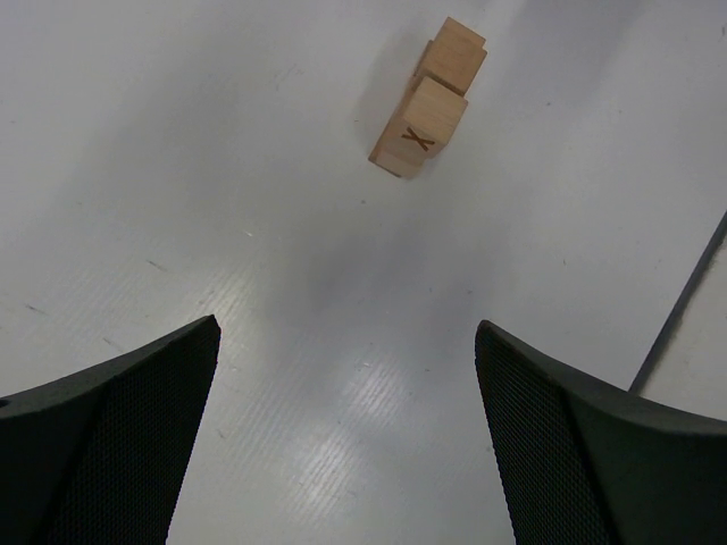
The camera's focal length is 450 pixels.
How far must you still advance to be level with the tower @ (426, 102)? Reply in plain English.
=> It's 6.1 inches.
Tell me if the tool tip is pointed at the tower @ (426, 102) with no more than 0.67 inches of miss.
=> no
